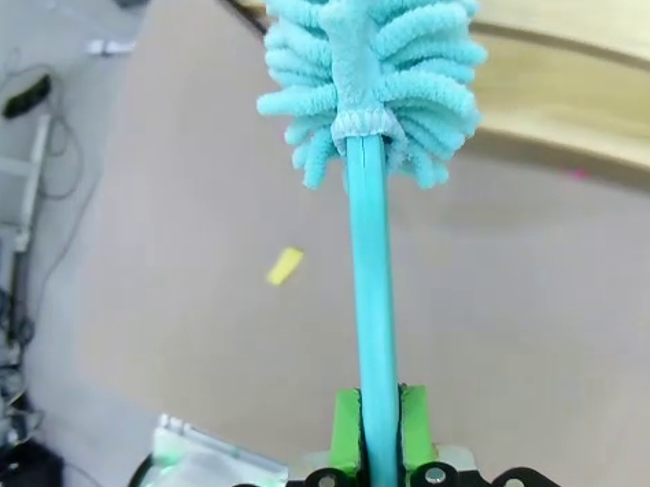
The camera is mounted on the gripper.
1. Depth reading at the surface at [132, 2] (inches)?
Estimated at 70.5 in.
2. What's the length of the vector from the surface at [343, 87] to the surface at [377, 225] (inches)?
Somewhere around 1.5 in.
3. Given the surface at [96, 113] and the surface at [343, 87], return the one farther from the camera.
The surface at [96, 113] is farther.
